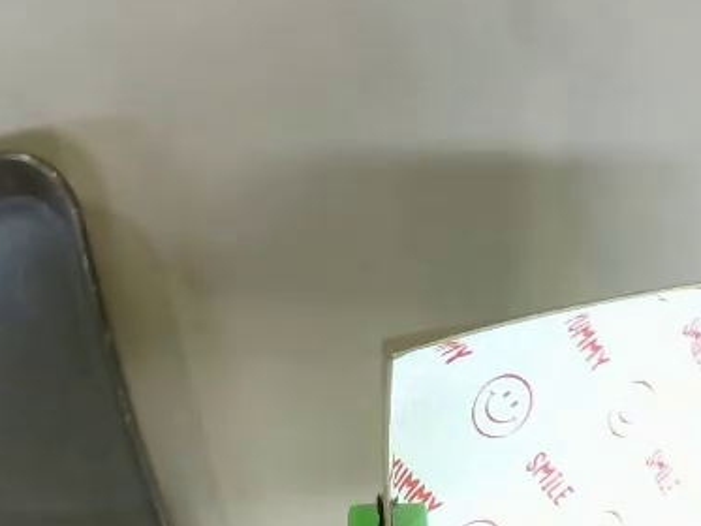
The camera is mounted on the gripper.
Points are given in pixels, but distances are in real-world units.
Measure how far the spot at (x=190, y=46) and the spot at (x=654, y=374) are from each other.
0.194 meters
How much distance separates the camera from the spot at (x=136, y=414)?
0.285 meters
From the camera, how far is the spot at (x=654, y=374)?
0.162 meters
